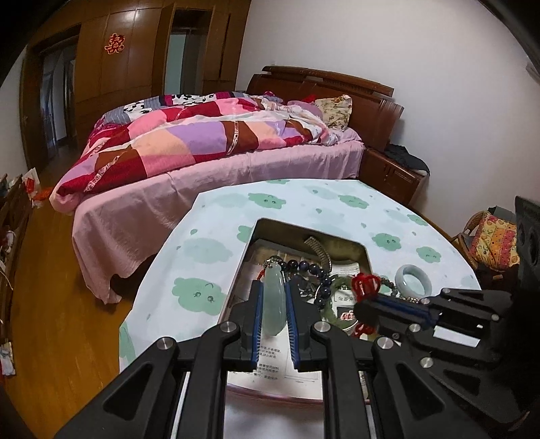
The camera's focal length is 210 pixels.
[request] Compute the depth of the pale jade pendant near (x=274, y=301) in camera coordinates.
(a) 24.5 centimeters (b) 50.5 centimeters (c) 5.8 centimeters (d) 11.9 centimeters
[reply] (d)
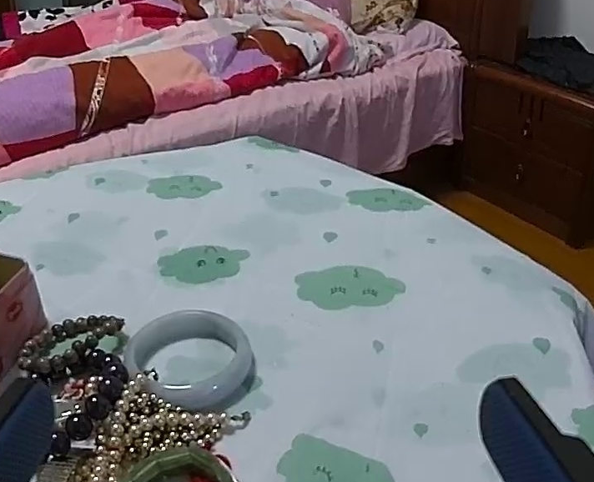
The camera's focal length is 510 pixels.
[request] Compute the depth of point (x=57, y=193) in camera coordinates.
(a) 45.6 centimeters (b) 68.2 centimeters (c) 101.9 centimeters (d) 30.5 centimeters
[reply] (a)
